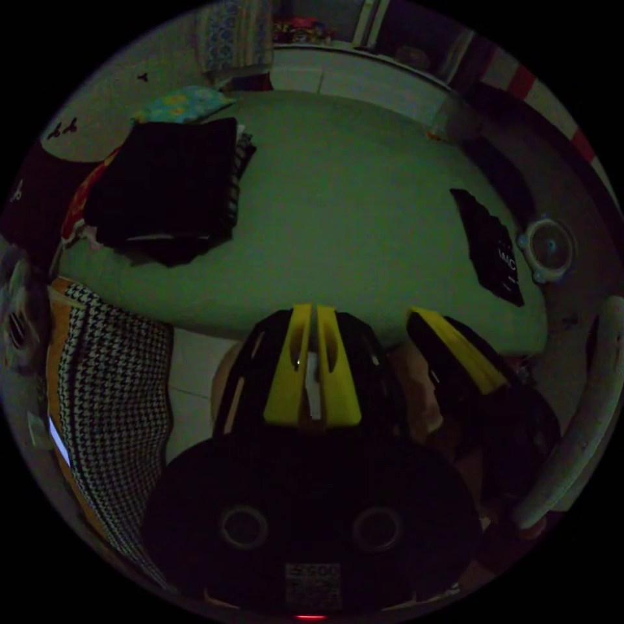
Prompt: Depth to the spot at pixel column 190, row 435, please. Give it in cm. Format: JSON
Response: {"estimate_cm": 82.8}

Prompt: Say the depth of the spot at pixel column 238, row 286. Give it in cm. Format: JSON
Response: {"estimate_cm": 43.6}

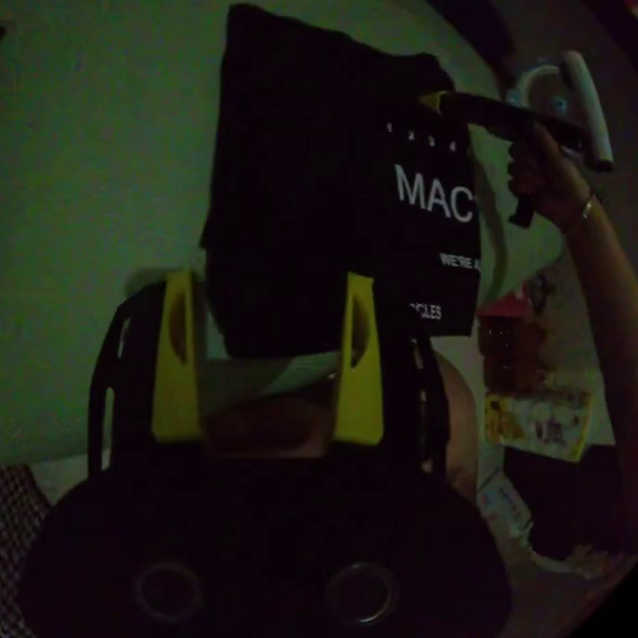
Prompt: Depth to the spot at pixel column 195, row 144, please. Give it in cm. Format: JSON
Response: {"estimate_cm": 20.3}

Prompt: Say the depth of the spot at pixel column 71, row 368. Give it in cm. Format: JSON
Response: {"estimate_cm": 17.4}

